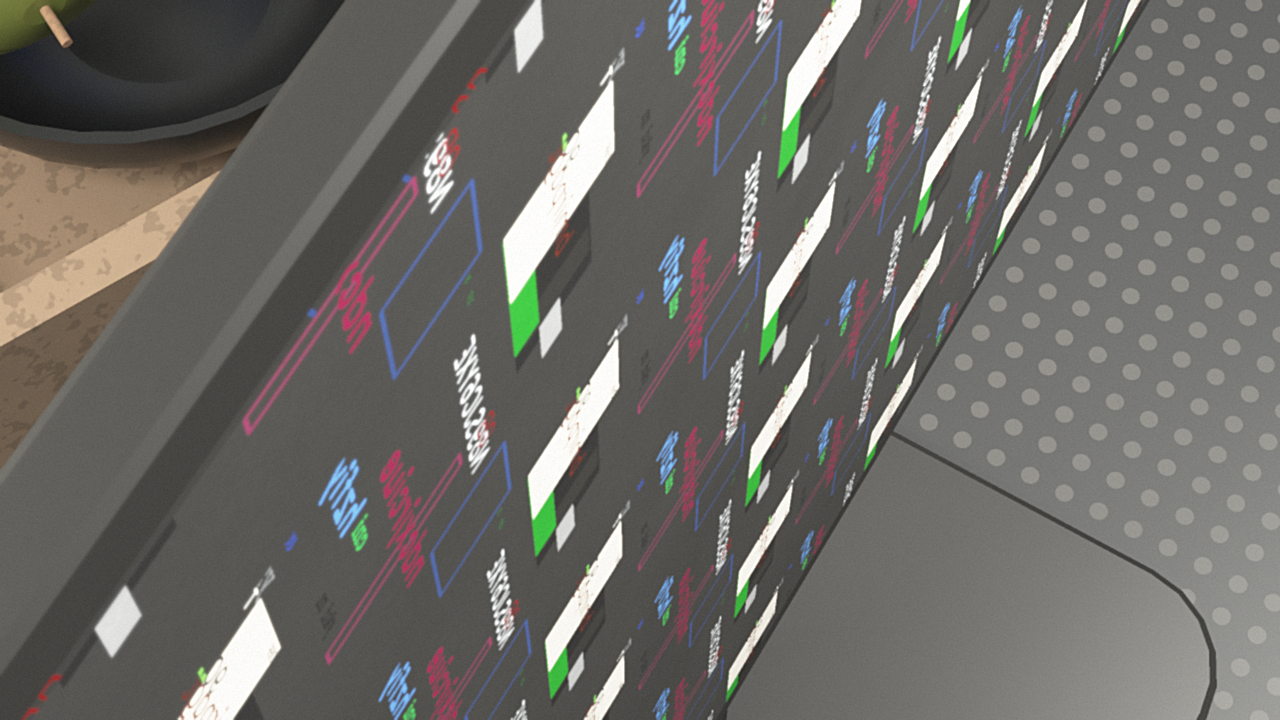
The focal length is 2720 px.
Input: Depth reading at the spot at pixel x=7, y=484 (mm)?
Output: 172
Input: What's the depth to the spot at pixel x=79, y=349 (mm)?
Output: 588
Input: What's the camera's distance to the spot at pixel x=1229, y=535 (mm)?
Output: 629
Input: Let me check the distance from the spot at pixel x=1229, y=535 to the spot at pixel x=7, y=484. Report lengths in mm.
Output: 492
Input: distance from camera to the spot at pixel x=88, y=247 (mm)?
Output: 576
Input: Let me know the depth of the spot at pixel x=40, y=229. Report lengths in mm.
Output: 658
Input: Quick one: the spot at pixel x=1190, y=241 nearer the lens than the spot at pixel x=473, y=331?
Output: Nope
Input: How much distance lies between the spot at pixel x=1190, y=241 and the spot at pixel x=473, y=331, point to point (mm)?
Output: 461
